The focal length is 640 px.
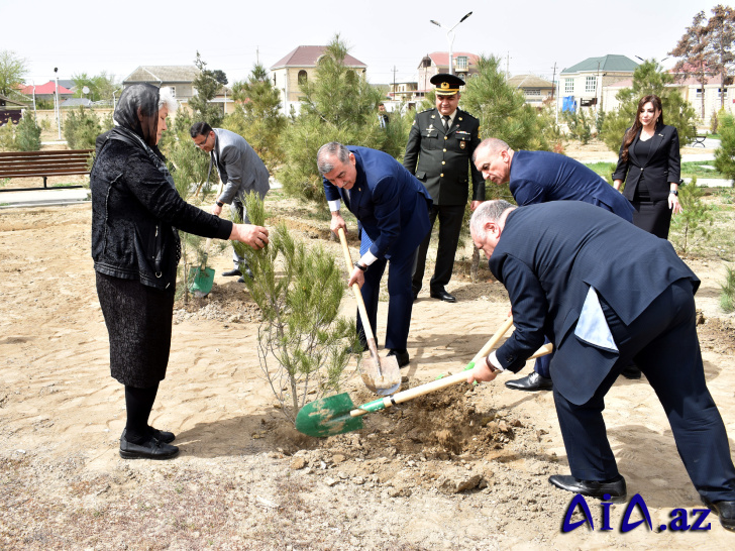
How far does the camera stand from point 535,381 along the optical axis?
14.3 feet

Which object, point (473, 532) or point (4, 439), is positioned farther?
point (4, 439)

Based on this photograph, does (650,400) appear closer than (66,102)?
Yes

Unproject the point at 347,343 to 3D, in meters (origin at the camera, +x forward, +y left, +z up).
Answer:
(4.22, 0.13, -0.45)

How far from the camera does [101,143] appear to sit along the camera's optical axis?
3.05 meters

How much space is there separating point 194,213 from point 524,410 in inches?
93.1

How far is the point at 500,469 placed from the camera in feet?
10.9

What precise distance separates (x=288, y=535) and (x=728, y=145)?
529 inches

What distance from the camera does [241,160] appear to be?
254 inches

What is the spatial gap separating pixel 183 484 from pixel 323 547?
2.75 ft

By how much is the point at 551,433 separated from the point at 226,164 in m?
4.16

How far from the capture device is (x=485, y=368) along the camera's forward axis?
3040mm

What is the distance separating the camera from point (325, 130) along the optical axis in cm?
918

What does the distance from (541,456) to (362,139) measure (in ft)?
21.4

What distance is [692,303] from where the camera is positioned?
2671 mm

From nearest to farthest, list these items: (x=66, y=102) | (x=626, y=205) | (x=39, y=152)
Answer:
(x=626, y=205) → (x=39, y=152) → (x=66, y=102)

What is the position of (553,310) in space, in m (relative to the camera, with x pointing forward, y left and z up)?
(2.81, -0.81, -0.15)

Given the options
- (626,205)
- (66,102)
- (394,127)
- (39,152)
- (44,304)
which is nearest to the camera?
(626,205)

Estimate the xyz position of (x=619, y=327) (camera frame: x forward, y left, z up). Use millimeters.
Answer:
(2615, -1024, -211)

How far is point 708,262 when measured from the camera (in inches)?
317

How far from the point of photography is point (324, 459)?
134 inches

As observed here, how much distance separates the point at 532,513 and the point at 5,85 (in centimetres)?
6643

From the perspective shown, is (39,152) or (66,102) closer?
(39,152)
